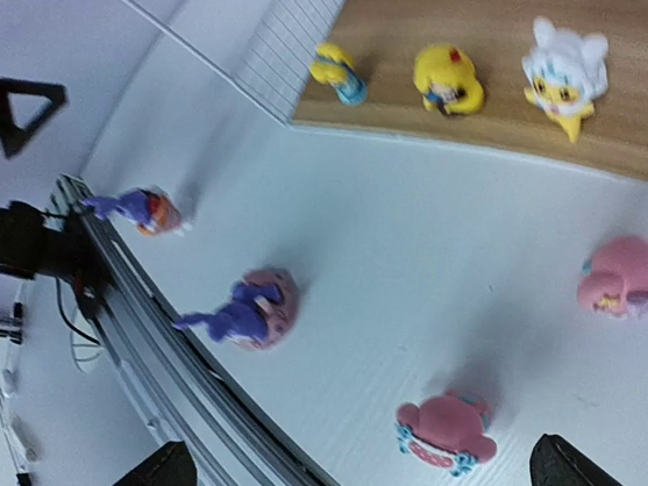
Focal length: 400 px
If a point cloud filter discards everything nearer than a cutoff distance, which of the pink toy at (629, 279) or the purple plastic bunny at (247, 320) could survive while the other is cut? The purple plastic bunny
If a tool sweeps the yellow toy at (332, 68) leftward in the camera image, does the yellow toy at (332, 68) get closer to the pink toy at (629, 279)? No
If the pink toy at (629, 279) is dragged toward the purple plastic bunny, which side of the pink toy at (629, 279) leads, right or left? Left
If a grayscale depth render shows close things white and distant things black, which would be blacker, the pink toy at (629, 279) or the purple plastic bunny? The purple plastic bunny
